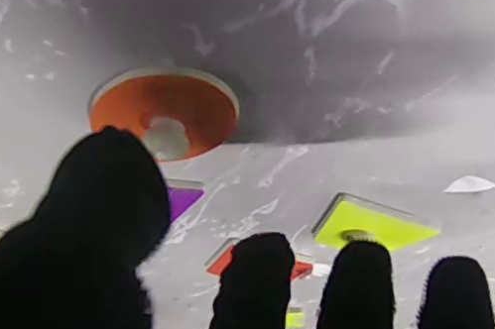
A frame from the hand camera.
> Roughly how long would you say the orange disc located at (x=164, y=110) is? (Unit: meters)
0.048m
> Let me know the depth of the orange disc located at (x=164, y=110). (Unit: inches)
6.4in
